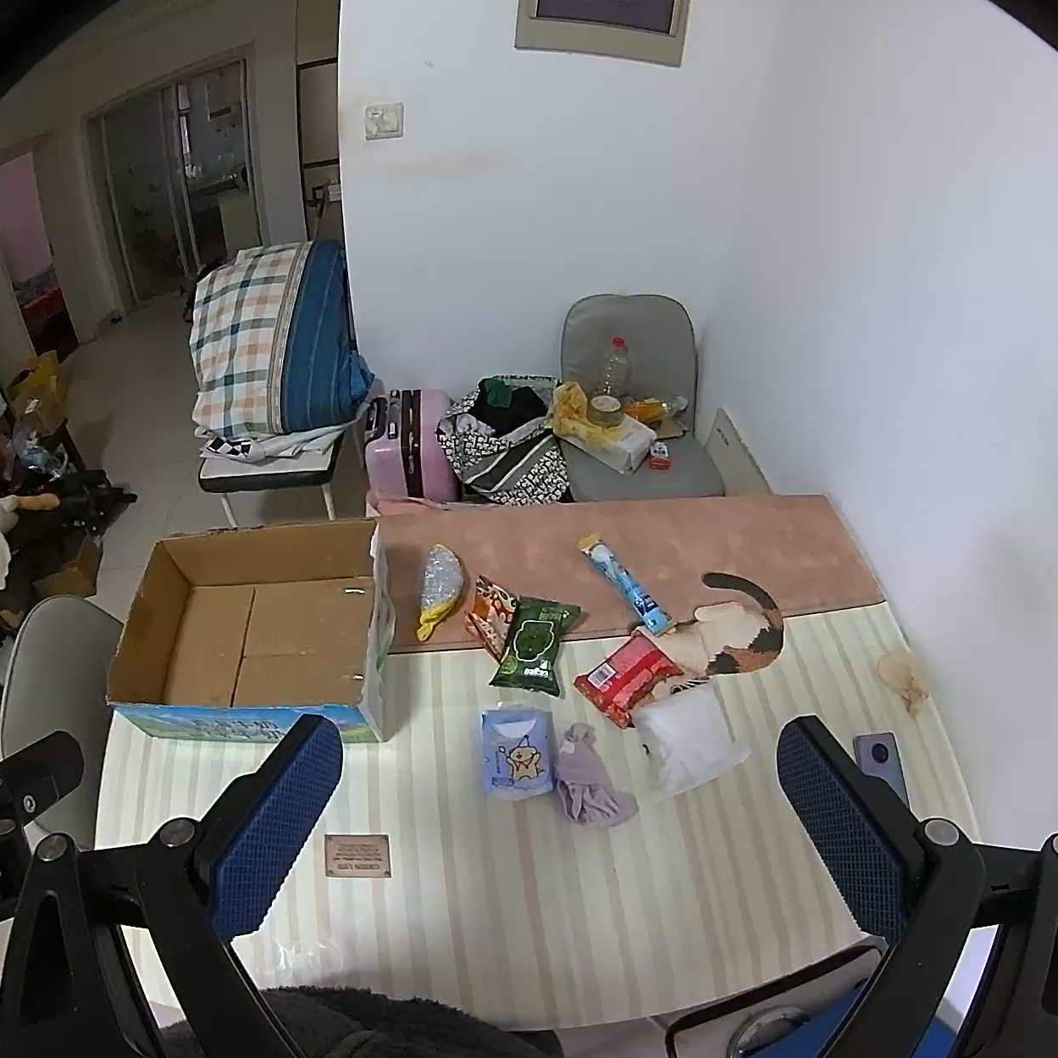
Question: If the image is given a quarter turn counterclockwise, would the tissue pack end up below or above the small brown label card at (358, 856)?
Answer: above

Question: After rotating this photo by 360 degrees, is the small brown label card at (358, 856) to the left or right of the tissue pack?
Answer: left

